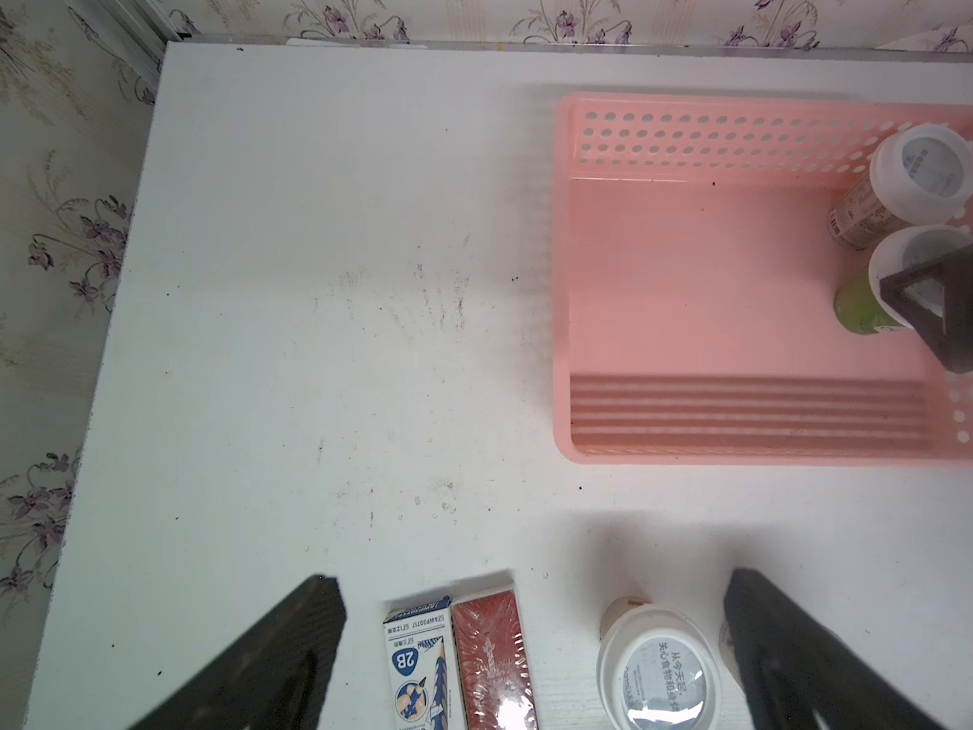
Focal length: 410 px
closer to TCP (the pink basket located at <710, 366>/the yogurt cup located at <658, 675>):
the yogurt cup
